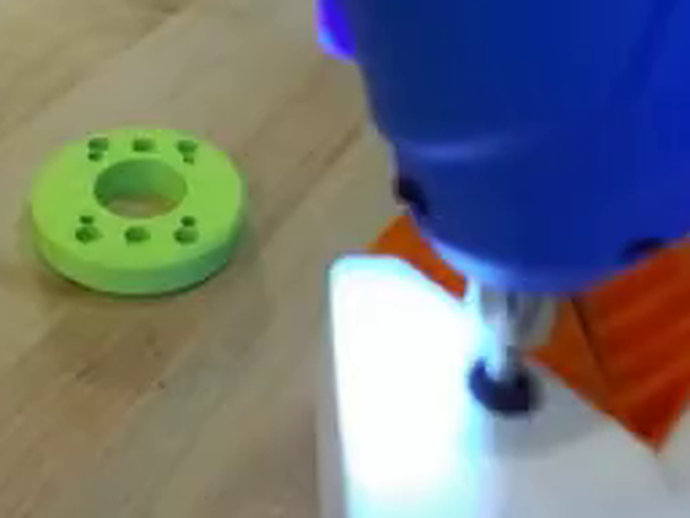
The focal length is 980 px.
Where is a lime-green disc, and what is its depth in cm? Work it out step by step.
Pixel: (138, 190)
Endpoints: (30, 211), (241, 211)
Apparent size = 241 - 30 = 211 px
Real size ≈ 8.5 cm
Distance from the camera = focal length * real size / apparent size = 980 * 8.5 / 211 = 39.5 cm
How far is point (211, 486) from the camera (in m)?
0.323
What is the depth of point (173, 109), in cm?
49.0
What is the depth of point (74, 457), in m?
0.328
